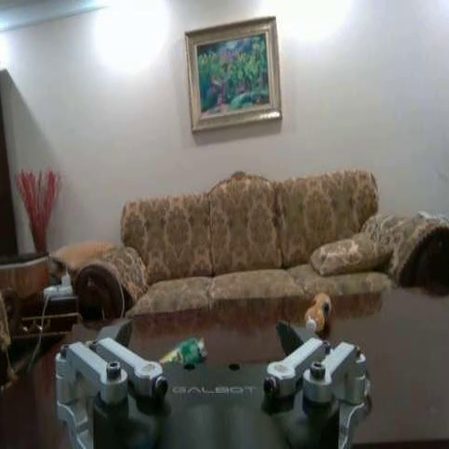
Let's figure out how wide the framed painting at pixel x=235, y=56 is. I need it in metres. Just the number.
0.78
